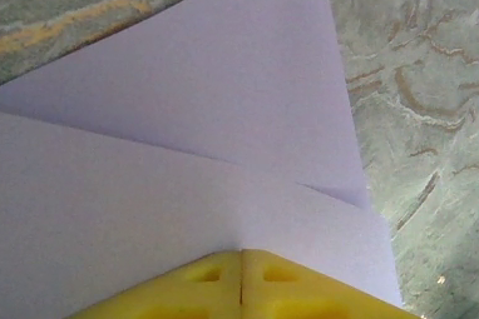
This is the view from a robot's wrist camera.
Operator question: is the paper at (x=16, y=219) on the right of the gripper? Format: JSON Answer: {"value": false}
